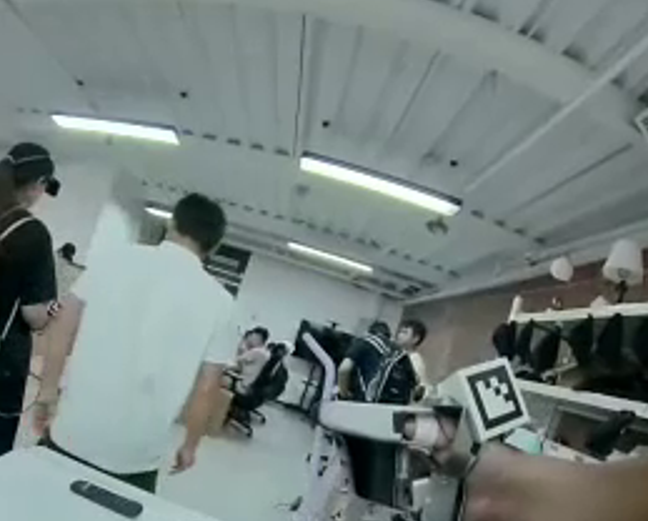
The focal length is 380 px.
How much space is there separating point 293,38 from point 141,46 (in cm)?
110.4

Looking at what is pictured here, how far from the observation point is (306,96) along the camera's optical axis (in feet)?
9.006

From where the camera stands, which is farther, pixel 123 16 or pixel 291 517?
pixel 291 517

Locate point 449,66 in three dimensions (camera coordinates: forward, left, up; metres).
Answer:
(2.164, -0.733, 1.081)

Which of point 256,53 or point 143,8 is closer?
point 143,8

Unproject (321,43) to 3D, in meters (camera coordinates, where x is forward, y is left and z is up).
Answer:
(2.227, -0.042, 1.279)

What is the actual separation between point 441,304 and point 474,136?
316.1 cm

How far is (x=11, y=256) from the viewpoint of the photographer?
2.951ft

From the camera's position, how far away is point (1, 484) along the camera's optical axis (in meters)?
0.419

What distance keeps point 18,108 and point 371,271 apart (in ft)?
15.762

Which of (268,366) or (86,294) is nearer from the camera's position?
(86,294)

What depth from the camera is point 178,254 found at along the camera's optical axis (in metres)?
0.982

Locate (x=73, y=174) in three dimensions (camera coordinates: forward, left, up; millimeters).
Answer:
(4043, 2995, 1223)

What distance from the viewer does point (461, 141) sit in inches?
109.75

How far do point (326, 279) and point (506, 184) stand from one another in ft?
8.303

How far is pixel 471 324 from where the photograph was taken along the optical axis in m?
4.496

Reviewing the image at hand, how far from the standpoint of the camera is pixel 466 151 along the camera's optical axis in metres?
2.888

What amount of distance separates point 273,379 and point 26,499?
3797 millimetres

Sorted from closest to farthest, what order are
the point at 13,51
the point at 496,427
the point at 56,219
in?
the point at 496,427
the point at 13,51
the point at 56,219

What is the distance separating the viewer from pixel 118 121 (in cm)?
270.3

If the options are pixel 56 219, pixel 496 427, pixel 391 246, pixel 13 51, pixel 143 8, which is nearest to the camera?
pixel 496 427

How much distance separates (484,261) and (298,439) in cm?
313.8

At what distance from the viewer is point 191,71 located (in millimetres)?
2642
